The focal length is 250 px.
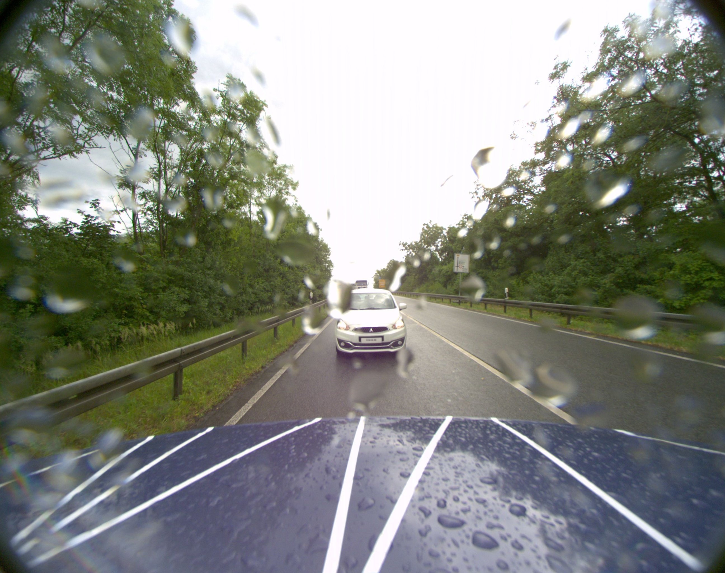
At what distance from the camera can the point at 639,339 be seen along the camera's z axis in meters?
7.07

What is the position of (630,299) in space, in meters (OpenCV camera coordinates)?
(9.93, 0.37, 9.47)

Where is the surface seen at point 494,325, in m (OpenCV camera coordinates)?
(5.19, 1.44, 10.08)

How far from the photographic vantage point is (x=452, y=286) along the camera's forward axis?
3143 centimetres

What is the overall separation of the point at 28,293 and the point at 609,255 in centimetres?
1781

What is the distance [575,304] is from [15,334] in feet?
54.1

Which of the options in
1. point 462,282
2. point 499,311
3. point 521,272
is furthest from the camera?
point 462,282

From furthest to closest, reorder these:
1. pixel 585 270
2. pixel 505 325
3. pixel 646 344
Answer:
pixel 585 270 > pixel 505 325 > pixel 646 344

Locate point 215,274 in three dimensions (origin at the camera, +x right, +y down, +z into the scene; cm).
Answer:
(-612, -62, 1049)

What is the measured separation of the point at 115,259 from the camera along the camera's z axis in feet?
25.0

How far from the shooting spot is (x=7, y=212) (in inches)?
182

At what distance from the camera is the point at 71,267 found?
612cm

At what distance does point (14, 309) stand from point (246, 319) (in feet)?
26.9

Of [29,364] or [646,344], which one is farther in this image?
[646,344]

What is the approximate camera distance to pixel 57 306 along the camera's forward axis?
4.93m

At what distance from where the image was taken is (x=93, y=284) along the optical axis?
5600mm

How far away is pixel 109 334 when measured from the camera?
5194 millimetres

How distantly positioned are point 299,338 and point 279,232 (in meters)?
16.8

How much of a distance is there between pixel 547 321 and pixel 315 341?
9622mm

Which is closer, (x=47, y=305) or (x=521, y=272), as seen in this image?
(x=47, y=305)

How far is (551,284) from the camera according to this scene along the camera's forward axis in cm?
1261

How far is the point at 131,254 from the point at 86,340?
480 cm

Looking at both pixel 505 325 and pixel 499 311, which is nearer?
pixel 505 325
